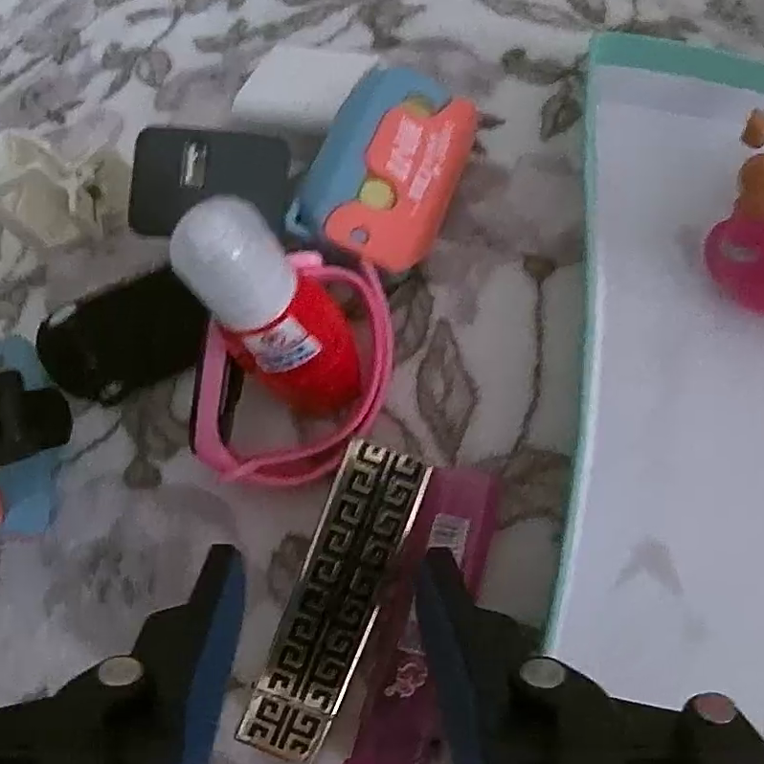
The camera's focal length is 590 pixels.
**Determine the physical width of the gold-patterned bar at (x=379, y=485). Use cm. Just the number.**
2.0

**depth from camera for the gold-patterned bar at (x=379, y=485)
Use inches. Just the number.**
5.3

